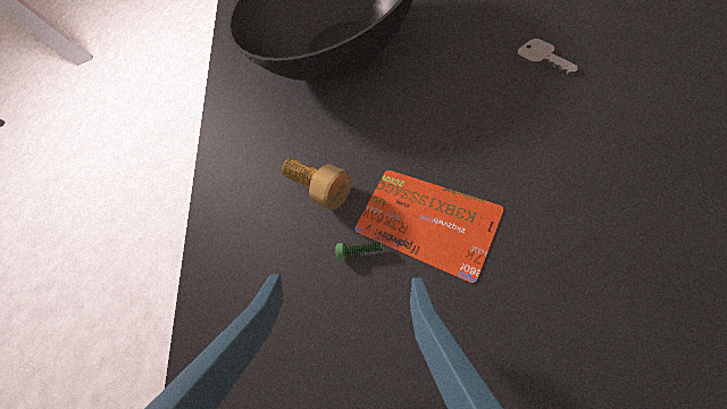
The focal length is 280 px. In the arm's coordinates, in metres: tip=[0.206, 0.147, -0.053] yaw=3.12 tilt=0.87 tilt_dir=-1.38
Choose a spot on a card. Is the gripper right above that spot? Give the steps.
Card: at (431, 224)
Going straight down, the gripper lands at: (364, 298)
Gap right in the picture ≈ 0.045 m
Gap up in the picture ≈ 0.047 m
Picture right, in the arm's axes = (cos(yaw), sin(yaw)) = (cos(3.12), sin(3.12)) = (-1.000, 0.022)
Picture up, in the arm's axes = (-sin(yaw), cos(yaw)) = (-0.022, -1.000)
Move = gap right × picture right + gap up × picture up = 0.045 × (-1.000, 0.022) + 0.047 × (-0.022, -1.000) = (-0.046, -0.046) m
New position = tip + move = (0.206, 0.147) + (-0.046, -0.046) = (0.160, 0.101) m
Distance to move = √((-0.046)² + (-0.046)²) = 0.065 m
Lined up (within 0.02 m)? 0.065 ≥ 0.02, so no
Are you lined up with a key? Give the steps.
Key: at (544, 53)
Going straight down, the gripper lands at: (364, 298)
Gap right in the picture ≈ 0.141 m
Gap up in the picture ≈ 0.180 m
Picture right, in the arm's axes = (cos(yaw), sin(yaw)) = (cos(3.12), sin(3.12)) = (-1.000, 0.022)
Picture up, in the arm's axes = (-sin(yaw), cos(yaw)) = (-0.022, -1.000)
Move = gap right × picture right + gap up × picture up = 0.141 × (-1.000, 0.022) + 0.180 × (-0.022, -1.000) = (-0.145, -0.177) m
New position = tip + move = (0.206, 0.147) + (-0.145, -0.177) = (0.061, -0.030) m
Distance to move = √((-0.145)² + (-0.177)²) = 0.229 m
Lined up (within 0.02 m)? 0.229 ≥ 0.02, so no
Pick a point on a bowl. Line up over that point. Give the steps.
Bowl: at (314, 33)
Going straight down, the gripper lands at: (364, 298)
Gap right in the picture ≈ -0.063 m
Gap up in the picture ≈ 0.276 m
Picture right, in the arm's axes = (cos(yaw), sin(yaw)) = (cos(3.12), sin(3.12)) = (-1.000, 0.022)
Picture up, in the arm's axes = (-sin(yaw), cos(yaw)) = (-0.022, -1.000)
Move = gap right × picture right + gap up × picture up = -0.063 × (-1.000, 0.022) + 0.276 × (-0.022, -1.000) = (0.057, -0.277) m
New position = tip + move = (0.206, 0.147) + (0.057, -0.277) = (0.263, -0.130) m
Distance to move = √(0.057² + (-0.277)²) = 0.283 m
Already lined up (within 0.02 m)? 0.283 ≥ 0.02, so no
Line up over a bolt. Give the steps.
Bolt: at (354, 250)
Going straight down, the gripper lands at: (364, 298)
Gap right in the picture ≈ -0.005 m
Gap up in the picture ≈ 0.030 m
Picture right, in the arm's axes = (cos(yaw), sin(yaw)) = (cos(3.12), sin(3.12)) = (-1.000, 0.022)
Picture up, in the arm's axes = (-sin(yaw), cos(yaw)) = (-0.022, -1.000)
Move = gap right × picture right + gap up × picture up = -0.005 × (-1.000, 0.022) + 0.030 × (-0.022, -1.000) = (0.004, -0.030) m
New position = tip + move = (0.206, 0.147) + (0.004, -0.030) = (0.210, 0.117) m
Distance to move = √(0.004² + (-0.030)²) = 0.030 m
Already lined up (within 0.02 m)? 0.030 ≥ 0.02, so no
